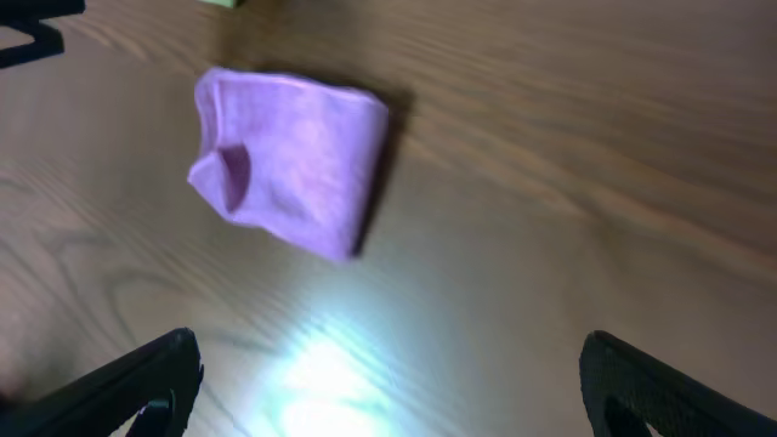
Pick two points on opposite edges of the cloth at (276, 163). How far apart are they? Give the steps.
Actual size ≈ 11.0 cm
Opposite edges: (261, 225), (298, 78)
Size in pixels = √((298 - 261)² + (225 - 78)²) = 152 px
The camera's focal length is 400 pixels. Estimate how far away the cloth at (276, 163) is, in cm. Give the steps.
Depth = focal length · actual size / size in pixels = 400 · 11.0 / 152 = 28.9 cm
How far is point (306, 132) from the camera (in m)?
0.285
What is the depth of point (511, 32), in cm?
29.1
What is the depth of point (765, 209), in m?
0.228
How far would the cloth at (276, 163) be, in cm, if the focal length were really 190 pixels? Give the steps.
Depth = focal length · actual size / size in pixels = 190 · 11.0 / 152 = 13.8 cm
